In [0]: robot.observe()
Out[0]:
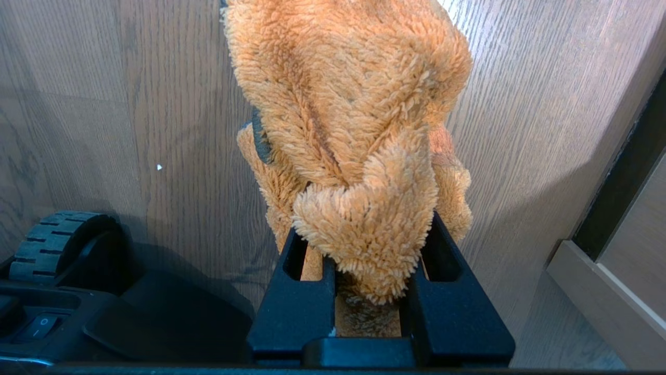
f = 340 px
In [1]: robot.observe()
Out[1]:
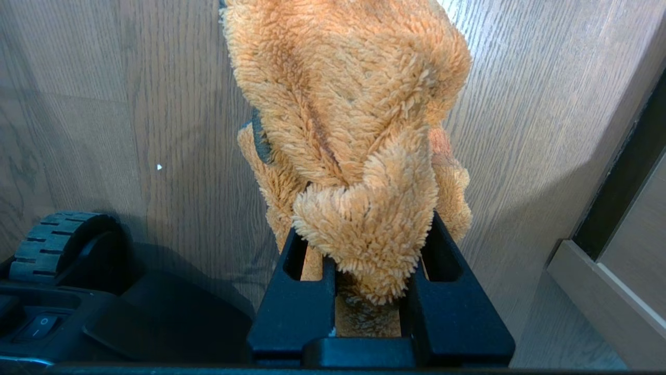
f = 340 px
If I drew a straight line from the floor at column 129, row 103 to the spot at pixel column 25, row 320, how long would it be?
A string stretched from the floor at column 129, row 103 to the spot at pixel column 25, row 320 would measure 0.256 meters.
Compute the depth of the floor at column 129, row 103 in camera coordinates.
The floor at column 129, row 103 lies at roughly 0.418 meters from the camera.
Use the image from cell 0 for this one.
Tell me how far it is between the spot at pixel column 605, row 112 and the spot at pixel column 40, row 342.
Taking depth into account, the spot at pixel column 605, row 112 and the spot at pixel column 40, row 342 are 0.662 meters apart.
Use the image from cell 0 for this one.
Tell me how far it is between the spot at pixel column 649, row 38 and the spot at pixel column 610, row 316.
A string stretched from the spot at pixel column 649, row 38 to the spot at pixel column 610, row 316 would measure 0.333 meters.
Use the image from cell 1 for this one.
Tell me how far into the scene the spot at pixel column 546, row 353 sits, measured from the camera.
The spot at pixel column 546, row 353 sits 0.622 meters from the camera.
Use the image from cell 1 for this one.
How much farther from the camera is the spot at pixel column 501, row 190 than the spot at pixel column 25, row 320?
Along the optical axis, the spot at pixel column 501, row 190 is offset behind the spot at pixel column 25, row 320 by 0.159 meters.
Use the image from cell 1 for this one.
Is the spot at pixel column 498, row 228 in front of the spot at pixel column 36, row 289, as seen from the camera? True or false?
False
